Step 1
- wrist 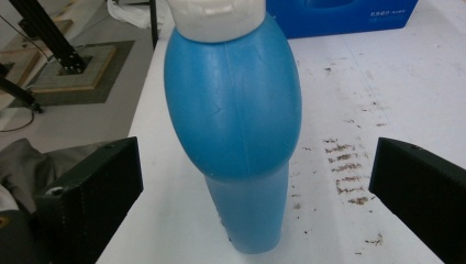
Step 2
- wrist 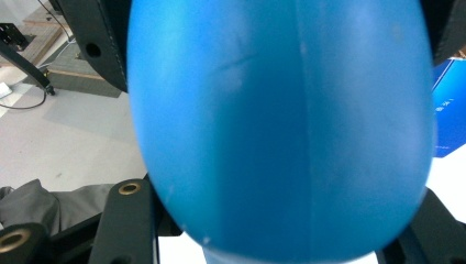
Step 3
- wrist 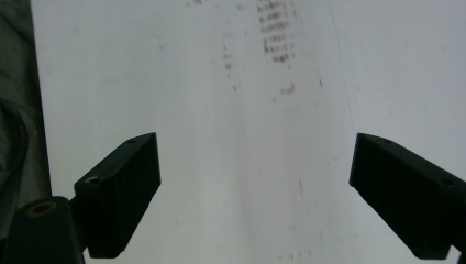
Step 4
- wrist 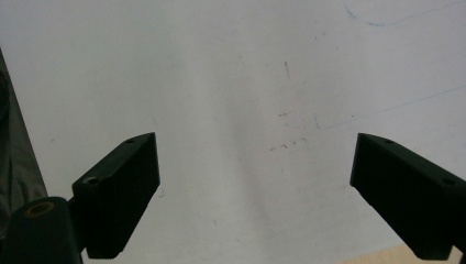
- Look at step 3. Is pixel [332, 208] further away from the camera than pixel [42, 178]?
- No.
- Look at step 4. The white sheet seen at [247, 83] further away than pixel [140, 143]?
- Yes.
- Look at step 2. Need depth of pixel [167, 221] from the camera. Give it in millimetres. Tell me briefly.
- Roughly 82 mm from the viewpoint.
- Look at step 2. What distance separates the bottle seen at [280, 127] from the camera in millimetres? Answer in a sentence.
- It's about 49 mm away.
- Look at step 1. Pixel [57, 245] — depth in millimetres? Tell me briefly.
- Roughly 55 mm from the viewpoint.
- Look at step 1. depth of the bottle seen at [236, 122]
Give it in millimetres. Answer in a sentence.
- The camera is 80 mm from the bottle seen at [236, 122].
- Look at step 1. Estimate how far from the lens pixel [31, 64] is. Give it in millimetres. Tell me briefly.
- Looks like 1584 mm.
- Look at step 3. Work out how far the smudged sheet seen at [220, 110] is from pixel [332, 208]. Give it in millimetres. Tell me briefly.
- Roughly 148 mm.
